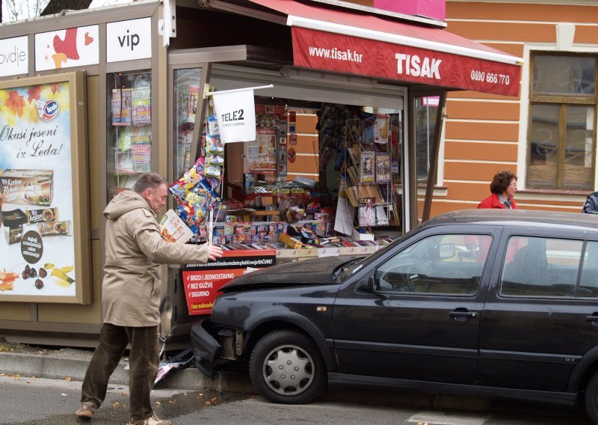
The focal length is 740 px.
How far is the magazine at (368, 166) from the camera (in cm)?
900.8
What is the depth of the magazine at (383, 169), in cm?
914.8
